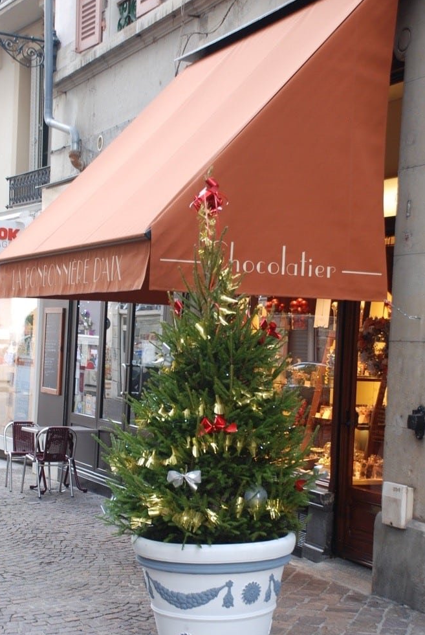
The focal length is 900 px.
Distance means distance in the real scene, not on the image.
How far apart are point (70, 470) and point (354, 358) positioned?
532 centimetres

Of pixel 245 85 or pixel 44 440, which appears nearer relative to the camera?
pixel 245 85

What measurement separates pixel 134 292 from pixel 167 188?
265 centimetres

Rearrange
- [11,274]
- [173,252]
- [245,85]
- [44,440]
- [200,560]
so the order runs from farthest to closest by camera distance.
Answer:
[44,440]
[11,274]
[245,85]
[173,252]
[200,560]

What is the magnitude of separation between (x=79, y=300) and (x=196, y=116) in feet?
13.4

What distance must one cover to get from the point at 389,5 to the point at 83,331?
668 cm

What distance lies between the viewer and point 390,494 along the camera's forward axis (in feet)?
20.6

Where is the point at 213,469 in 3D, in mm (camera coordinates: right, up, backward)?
(7, -813, -4786)

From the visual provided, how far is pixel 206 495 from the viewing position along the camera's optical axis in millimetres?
4778

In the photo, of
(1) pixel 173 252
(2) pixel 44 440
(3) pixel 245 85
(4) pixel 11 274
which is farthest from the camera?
(2) pixel 44 440

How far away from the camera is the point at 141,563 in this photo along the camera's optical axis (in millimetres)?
4864

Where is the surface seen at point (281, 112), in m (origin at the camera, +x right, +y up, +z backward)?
(0.47, 1.38, -6.12)

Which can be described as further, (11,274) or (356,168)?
(11,274)

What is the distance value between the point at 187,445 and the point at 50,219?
14.6ft

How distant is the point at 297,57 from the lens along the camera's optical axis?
21.1 ft

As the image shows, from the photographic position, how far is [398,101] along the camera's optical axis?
7516 mm

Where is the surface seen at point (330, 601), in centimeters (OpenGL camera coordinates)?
(83, -201, -630)

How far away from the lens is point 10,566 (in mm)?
7326

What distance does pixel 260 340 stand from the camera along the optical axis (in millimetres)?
4950

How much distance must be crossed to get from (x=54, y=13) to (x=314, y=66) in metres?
7.59

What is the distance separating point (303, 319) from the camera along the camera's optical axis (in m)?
8.08

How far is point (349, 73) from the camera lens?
6.37m
